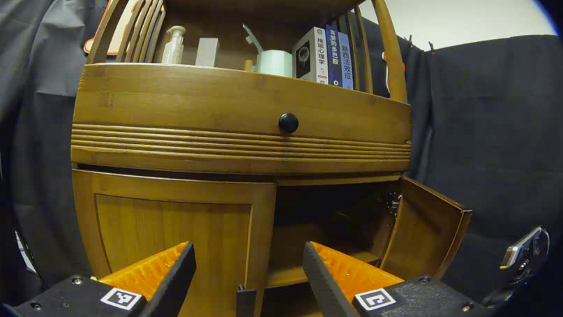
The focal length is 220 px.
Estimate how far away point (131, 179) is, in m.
0.230
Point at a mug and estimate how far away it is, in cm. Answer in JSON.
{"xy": [275, 61], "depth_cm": 41.5}
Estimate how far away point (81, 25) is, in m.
0.473
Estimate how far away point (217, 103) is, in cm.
25.5
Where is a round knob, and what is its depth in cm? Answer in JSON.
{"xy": [287, 120], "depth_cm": 25.9}
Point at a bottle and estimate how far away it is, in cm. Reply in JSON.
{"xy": [172, 54], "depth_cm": 43.7}
